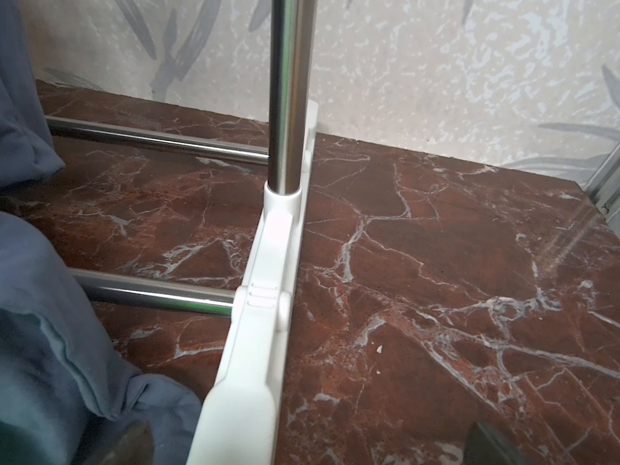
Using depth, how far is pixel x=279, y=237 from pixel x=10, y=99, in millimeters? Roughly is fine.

209 millimeters

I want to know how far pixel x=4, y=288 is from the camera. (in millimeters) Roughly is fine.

It's 115 millimeters away.

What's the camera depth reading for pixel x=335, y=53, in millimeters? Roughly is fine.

It's about 399 millimeters away.

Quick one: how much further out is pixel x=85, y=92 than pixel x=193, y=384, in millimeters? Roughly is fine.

Around 253 millimeters deeper.

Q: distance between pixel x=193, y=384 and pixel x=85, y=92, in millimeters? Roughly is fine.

That's roughly 423 millimeters.

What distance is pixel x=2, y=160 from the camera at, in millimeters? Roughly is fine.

Estimated at 219 millimeters.

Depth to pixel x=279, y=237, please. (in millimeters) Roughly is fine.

Estimated at 206 millimeters.

